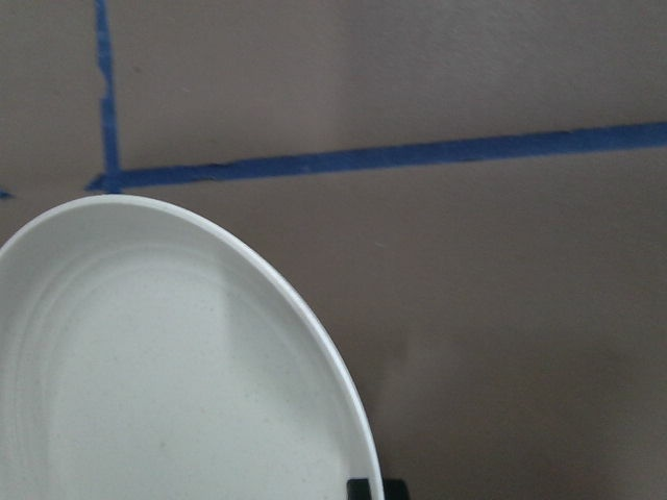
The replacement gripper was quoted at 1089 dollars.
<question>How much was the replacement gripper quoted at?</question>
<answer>1089 dollars</answer>
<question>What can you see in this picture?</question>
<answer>A white round dish, strips of blue tape on a brownish surface, and a bit of something dark at the bottom edge.</answer>
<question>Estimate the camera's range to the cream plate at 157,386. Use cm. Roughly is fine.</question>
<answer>19cm.</answer>
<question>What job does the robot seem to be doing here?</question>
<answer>Possibly handling a dish, but it's unclear</answer>
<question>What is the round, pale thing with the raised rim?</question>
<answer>A white plate or bowl</answer>
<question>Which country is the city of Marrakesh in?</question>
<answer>Morocco</answer>
